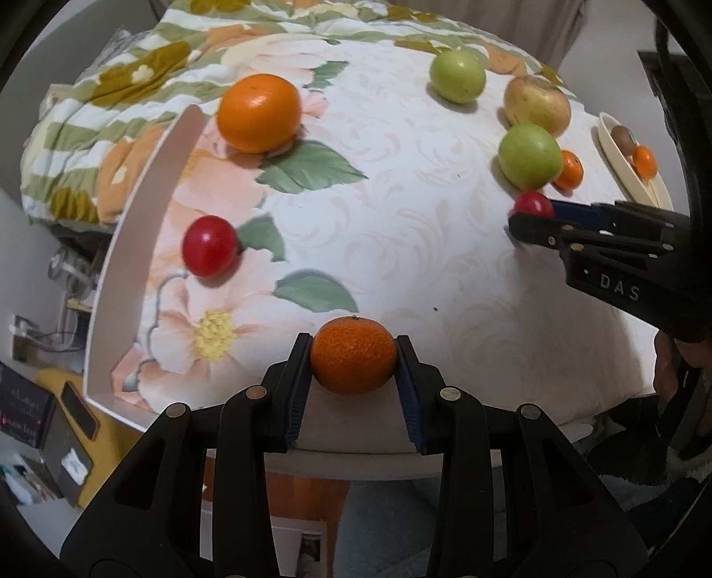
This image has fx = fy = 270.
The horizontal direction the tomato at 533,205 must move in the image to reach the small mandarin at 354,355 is left.
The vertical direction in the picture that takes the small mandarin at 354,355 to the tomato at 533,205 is up.
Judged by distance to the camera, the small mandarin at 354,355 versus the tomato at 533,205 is closer.
